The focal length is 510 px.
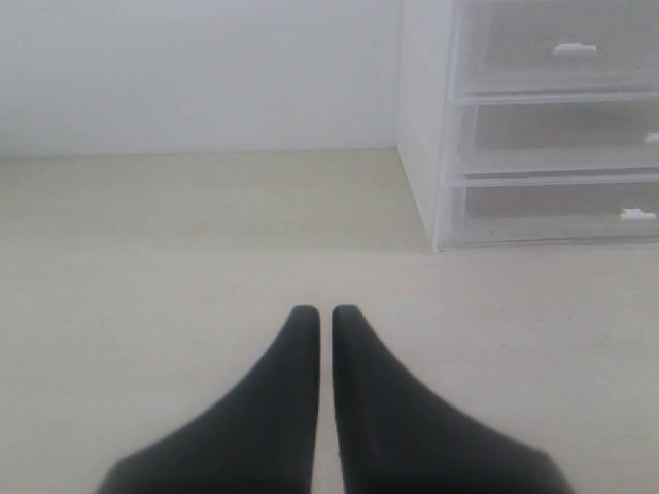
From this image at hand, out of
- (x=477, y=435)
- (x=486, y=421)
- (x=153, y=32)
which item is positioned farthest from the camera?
(x=153, y=32)

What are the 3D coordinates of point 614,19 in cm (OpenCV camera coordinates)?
(21.1, -15.1, 37.8)

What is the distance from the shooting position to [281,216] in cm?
54.3

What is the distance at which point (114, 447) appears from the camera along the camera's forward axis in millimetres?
311

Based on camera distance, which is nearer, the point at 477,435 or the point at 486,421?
the point at 477,435

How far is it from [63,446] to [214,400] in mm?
92

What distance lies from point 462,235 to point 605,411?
192 mm

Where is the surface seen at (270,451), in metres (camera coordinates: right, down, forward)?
(-0.006, 0.026, 0.058)

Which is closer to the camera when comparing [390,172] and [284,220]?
[284,220]

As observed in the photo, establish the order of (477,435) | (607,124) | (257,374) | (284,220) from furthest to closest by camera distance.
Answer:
(284,220), (607,124), (257,374), (477,435)

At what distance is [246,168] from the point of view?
64.9cm

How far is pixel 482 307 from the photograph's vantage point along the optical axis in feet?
1.342

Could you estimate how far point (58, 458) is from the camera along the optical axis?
30.5 centimetres

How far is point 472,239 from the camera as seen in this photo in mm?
475

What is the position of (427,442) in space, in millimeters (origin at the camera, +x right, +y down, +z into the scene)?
(12, 26, 60)

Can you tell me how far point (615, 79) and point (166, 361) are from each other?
0.403m

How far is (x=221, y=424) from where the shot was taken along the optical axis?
6.6cm

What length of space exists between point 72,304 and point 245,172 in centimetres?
27.3

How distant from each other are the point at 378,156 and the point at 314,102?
0.109 meters

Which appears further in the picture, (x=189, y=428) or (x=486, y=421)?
(x=486, y=421)

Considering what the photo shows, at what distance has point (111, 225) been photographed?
537mm

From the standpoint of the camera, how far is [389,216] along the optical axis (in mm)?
535

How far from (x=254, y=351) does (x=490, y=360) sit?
16.9 cm
